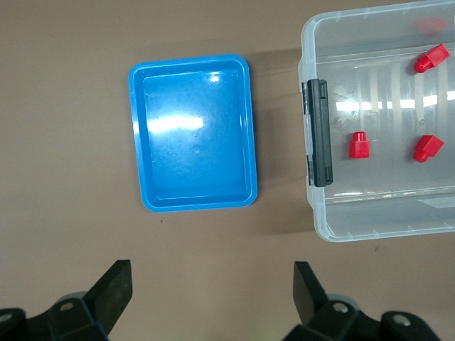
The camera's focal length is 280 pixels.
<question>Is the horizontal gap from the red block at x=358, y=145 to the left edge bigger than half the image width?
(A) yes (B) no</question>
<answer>A</answer>
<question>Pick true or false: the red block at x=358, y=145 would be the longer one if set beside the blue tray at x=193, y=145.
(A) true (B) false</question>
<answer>B</answer>
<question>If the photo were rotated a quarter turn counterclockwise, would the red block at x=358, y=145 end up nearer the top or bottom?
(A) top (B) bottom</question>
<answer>A</answer>
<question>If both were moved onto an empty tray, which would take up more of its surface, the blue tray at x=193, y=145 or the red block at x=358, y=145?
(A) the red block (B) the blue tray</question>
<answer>B</answer>
